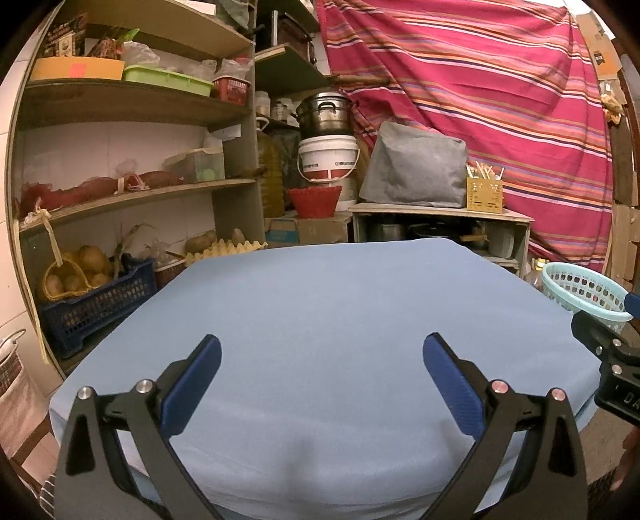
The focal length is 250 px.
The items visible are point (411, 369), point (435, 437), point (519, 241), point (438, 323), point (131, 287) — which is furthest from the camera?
point (519, 241)

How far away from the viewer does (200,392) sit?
0.082m

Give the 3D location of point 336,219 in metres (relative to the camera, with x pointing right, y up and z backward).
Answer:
(0.060, 0.166, -0.925)

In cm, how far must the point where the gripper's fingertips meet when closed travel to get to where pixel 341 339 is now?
15.4

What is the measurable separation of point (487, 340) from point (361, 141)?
1.234 metres

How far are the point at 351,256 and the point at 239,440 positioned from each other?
0.455 m

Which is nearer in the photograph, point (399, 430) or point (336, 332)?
point (399, 430)

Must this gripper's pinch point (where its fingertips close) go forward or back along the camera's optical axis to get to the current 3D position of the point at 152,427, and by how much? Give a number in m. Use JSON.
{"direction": "back", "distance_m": 0.084}

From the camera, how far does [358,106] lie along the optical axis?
1.116 metres

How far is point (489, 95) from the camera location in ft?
2.714

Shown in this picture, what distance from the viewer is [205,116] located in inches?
29.80

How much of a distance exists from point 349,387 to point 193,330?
0.226 m

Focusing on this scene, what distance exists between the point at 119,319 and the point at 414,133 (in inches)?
47.31

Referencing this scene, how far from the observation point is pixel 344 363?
23.3 centimetres

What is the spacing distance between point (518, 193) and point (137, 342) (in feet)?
4.969

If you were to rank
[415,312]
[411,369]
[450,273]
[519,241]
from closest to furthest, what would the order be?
[411,369] → [415,312] → [450,273] → [519,241]

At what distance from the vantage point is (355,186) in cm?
117.1

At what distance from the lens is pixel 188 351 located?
25.7 centimetres

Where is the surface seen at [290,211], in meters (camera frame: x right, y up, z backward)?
(-0.150, 0.256, -1.207)

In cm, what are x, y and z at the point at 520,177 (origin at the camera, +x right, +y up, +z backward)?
(102.7, 43.9, -89.7)

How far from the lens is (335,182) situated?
1.110 metres

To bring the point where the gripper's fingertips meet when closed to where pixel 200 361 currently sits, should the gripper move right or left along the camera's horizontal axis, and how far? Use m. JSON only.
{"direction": "left", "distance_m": 0.049}

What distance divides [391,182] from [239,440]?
42.81 inches

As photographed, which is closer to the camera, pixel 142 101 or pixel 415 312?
pixel 415 312

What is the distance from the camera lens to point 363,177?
1.184m

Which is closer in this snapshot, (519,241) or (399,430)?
(399,430)

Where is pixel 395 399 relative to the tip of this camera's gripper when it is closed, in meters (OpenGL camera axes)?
(0.064, -0.081, -0.049)
